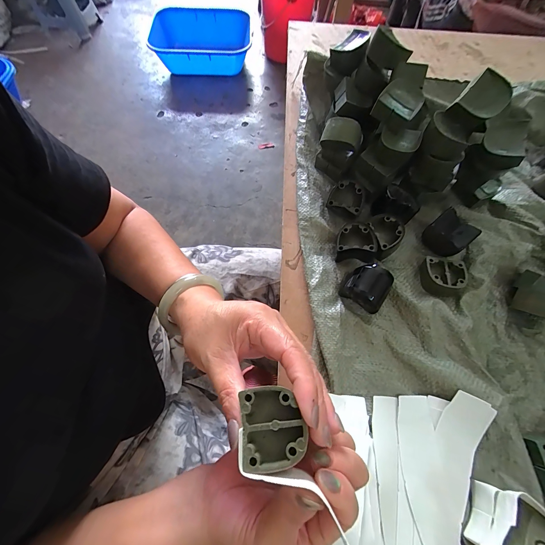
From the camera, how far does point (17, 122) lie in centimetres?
17.1

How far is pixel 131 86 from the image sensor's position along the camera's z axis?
5.307 feet

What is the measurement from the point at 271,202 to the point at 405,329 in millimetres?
1041

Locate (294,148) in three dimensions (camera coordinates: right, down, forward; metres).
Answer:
(0.034, -0.192, 0.401)

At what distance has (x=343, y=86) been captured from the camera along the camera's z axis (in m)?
0.355

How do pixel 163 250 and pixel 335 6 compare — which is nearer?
pixel 163 250

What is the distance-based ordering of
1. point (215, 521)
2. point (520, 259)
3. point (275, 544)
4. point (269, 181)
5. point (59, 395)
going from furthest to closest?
point (269, 181) > point (520, 259) > point (59, 395) > point (215, 521) > point (275, 544)

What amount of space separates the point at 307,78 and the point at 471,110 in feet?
0.939

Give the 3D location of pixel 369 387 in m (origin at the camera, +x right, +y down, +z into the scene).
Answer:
(0.100, 0.119, 0.269)

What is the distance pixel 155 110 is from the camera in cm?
153.7

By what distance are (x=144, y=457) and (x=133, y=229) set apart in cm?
29.0

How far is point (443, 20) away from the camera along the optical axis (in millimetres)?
848

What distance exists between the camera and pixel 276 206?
48.09 inches

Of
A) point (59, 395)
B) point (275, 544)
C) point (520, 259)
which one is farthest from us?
point (520, 259)

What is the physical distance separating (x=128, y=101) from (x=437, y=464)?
2.075m

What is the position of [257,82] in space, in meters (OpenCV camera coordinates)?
(-0.097, -1.236, 1.686)

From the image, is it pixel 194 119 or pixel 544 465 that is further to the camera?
pixel 194 119

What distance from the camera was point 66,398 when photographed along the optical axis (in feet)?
0.695

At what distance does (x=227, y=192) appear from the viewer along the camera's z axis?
49.76 inches

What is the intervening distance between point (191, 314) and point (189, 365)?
0.273 meters

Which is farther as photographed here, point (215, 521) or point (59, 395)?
point (59, 395)

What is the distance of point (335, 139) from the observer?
12.21 inches

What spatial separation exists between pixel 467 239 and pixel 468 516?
0.264 metres
